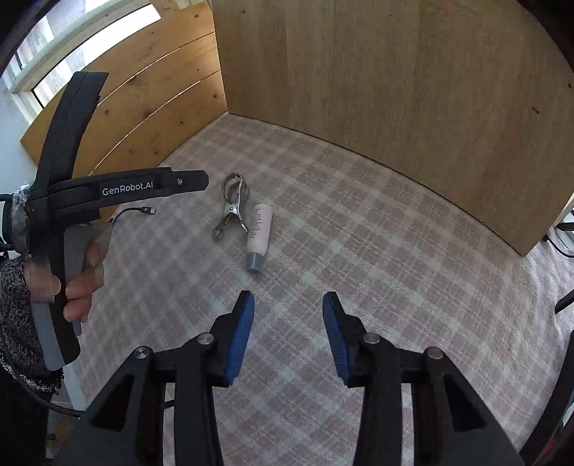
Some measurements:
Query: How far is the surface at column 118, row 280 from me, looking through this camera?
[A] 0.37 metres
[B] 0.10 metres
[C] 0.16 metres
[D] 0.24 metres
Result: [D]
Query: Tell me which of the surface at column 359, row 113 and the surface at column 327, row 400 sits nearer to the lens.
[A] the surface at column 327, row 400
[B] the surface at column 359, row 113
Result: [A]
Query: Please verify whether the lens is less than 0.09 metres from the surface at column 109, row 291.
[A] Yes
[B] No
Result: [B]
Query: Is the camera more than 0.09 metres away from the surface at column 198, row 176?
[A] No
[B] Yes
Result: [B]
